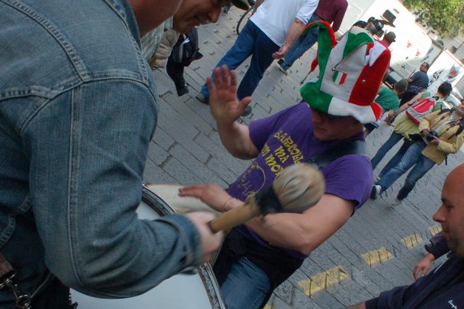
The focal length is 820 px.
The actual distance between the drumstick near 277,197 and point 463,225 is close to 0.91 meters.
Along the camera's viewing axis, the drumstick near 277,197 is 1.61 meters out.
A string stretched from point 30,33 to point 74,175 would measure 0.27 meters.
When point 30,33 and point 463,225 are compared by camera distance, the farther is point 463,225.
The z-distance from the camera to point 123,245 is 1.43 meters.
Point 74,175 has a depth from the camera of 1.37 meters.
